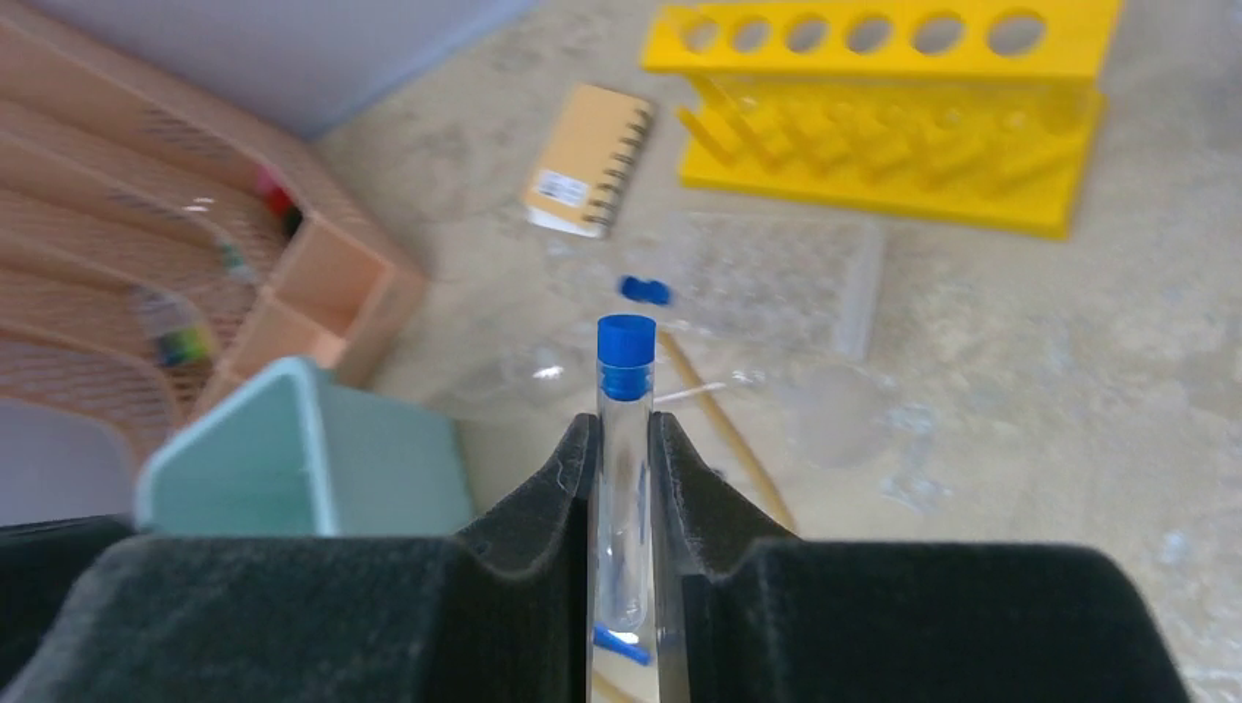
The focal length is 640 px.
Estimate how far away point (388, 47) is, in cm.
62.9
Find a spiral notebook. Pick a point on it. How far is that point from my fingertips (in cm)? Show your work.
Where the fingertips would meet: pixel (625, 426), depth ~ 15.0 cm
Spiral notebook: pixel (576, 189), depth ~ 48.3 cm
Forward = object depth - fingertip depth = 48.3 - 15.0 = 33.3 cm
Right of the fingertips ~ -4.1 cm
Down from the fingertips ~ -14.6 cm
Distance = sqrt(forward**2 + right**2 + down**2) = sqrt(33.3**2 + (-4.1)**2 + (-14.6)**2) = 36.6 cm
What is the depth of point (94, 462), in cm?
69.4
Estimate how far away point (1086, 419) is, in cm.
31.0
